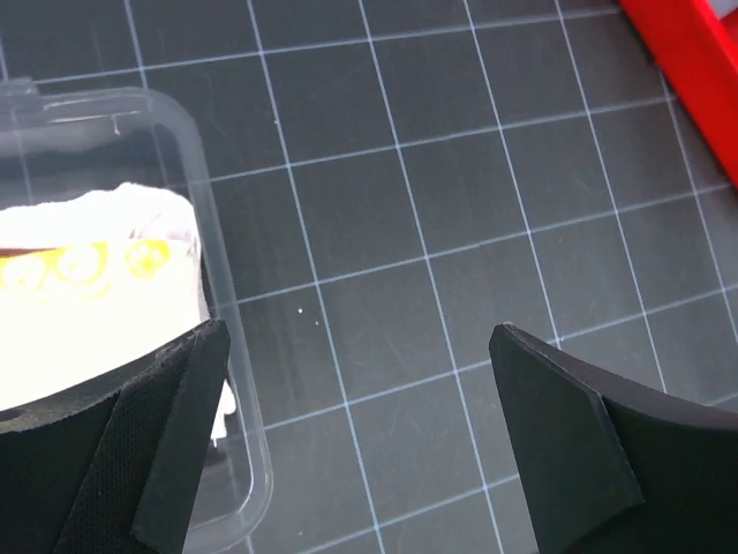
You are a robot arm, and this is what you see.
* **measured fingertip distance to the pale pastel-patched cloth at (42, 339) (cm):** 25.2
